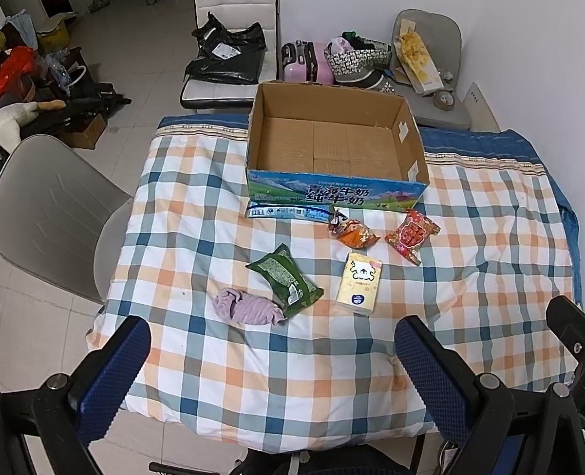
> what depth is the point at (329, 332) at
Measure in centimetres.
47.9 cm
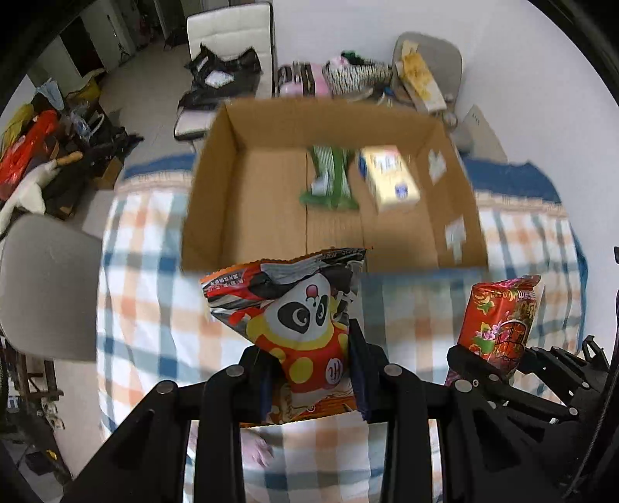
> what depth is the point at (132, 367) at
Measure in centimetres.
24.8 cm
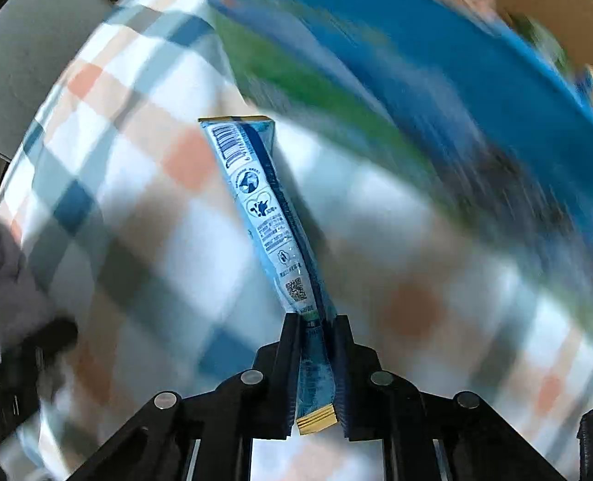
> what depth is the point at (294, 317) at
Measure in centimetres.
10.3 cm
